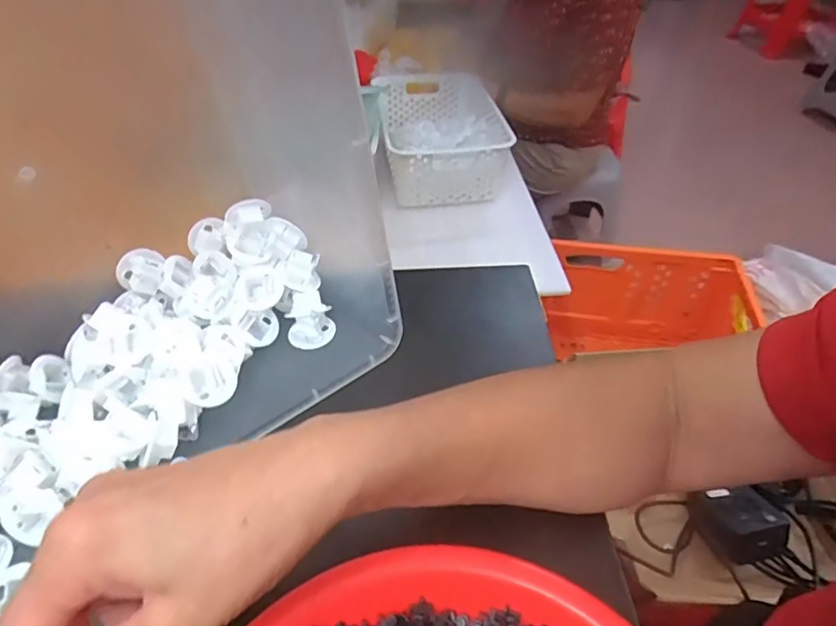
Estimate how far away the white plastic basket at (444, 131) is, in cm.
104.4
